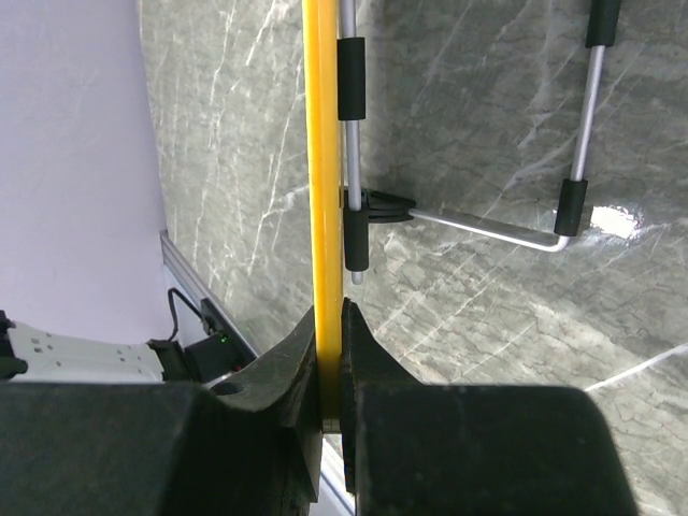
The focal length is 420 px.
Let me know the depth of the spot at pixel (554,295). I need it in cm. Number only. 22
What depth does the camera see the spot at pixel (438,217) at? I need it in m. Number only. 0.27
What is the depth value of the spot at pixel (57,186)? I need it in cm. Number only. 65
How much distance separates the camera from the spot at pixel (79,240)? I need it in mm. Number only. 713
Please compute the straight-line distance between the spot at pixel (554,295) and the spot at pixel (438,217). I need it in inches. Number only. 3
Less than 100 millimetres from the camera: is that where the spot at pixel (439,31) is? no
